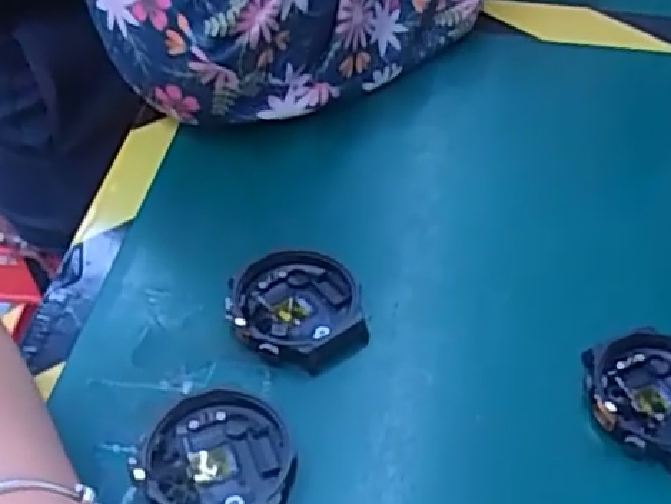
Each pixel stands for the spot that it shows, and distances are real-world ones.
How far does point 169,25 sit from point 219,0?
24mm

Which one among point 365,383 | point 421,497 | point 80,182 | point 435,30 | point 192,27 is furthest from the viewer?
point 80,182

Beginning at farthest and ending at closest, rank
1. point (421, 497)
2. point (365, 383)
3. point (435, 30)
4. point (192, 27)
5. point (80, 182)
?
point (80, 182)
point (435, 30)
point (192, 27)
point (365, 383)
point (421, 497)

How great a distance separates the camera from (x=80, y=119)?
0.63m

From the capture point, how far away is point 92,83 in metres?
0.60

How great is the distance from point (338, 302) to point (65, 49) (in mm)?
353

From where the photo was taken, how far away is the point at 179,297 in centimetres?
33.7

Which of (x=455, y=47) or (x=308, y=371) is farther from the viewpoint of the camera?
(x=455, y=47)

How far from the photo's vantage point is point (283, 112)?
0.41 meters

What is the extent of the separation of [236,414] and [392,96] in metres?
0.20

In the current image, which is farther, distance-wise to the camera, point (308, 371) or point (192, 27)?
point (192, 27)

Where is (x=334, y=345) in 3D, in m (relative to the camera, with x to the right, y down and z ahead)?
(0.000, 0.035, 0.312)

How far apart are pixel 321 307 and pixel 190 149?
0.11 meters

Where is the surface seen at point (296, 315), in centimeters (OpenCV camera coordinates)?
(-1.5, 2.5, 32.9)

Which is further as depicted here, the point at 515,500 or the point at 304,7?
the point at 304,7

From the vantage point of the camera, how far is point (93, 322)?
13.07 inches

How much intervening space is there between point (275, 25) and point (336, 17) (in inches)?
1.43

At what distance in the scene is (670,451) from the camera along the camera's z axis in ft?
0.91

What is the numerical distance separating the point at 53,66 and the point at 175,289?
33.1cm

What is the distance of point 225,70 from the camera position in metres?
0.37

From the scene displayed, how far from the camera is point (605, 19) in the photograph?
0.48 meters

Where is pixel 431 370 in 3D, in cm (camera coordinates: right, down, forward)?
(3.5, 4.3, 30.9)

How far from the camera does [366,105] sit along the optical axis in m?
0.43
